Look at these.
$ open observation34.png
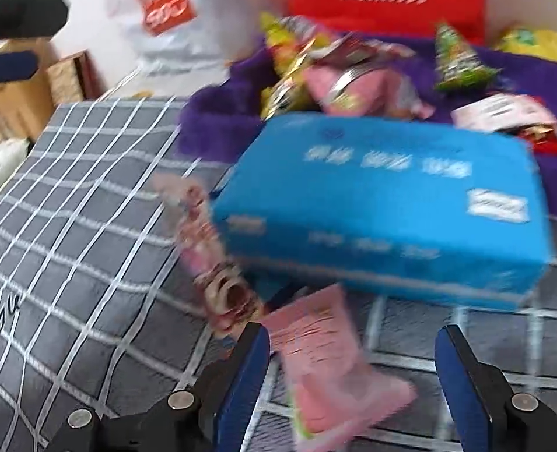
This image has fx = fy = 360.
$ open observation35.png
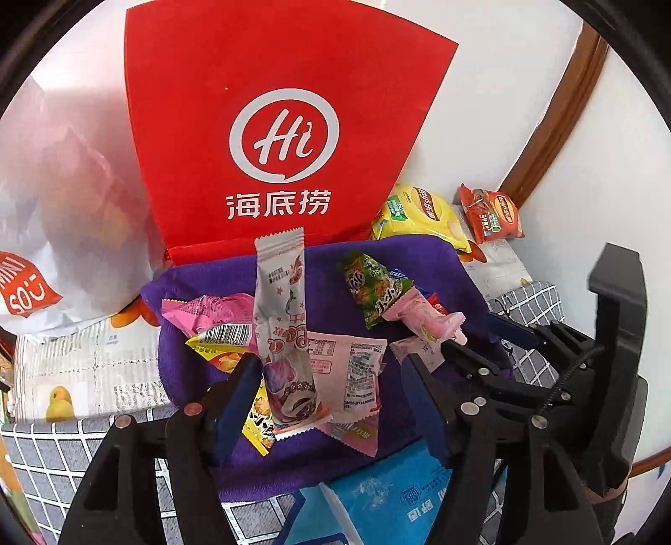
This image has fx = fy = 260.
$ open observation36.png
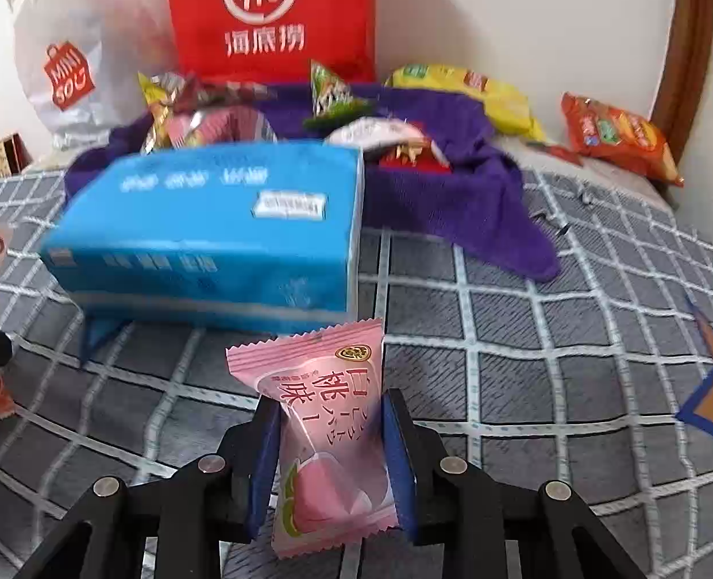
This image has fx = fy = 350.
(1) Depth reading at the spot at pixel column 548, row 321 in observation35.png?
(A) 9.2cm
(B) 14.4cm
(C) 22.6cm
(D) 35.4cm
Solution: D
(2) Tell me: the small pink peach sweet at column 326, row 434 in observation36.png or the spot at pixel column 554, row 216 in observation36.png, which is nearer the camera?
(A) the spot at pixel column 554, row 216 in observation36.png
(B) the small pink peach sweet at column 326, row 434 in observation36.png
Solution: B
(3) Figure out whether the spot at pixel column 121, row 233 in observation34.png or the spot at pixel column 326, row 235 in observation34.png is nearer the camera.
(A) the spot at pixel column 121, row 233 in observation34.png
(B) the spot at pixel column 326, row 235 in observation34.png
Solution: B
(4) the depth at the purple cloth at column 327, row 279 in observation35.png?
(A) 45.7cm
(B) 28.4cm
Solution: B
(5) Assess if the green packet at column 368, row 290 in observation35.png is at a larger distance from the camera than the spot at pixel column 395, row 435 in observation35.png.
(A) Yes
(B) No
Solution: A
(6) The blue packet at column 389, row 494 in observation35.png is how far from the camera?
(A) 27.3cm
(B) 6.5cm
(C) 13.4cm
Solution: C
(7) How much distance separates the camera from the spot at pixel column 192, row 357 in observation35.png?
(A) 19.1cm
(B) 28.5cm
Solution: A
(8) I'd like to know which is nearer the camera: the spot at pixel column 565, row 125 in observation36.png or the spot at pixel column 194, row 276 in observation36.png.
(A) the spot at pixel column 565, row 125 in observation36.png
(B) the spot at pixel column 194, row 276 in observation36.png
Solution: B
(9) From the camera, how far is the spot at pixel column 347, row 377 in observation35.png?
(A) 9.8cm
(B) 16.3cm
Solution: B
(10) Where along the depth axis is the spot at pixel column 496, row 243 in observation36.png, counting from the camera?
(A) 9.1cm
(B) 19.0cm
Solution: B
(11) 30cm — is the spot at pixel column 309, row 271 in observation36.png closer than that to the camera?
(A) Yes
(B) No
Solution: A
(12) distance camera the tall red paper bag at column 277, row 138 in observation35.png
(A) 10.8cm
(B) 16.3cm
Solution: B
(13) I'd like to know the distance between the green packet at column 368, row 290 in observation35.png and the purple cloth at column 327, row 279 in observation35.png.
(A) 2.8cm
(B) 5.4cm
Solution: B
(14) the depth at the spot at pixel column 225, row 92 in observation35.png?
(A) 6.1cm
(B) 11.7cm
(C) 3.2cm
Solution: B
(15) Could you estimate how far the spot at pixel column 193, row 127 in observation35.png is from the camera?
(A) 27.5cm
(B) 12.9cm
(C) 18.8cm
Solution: B
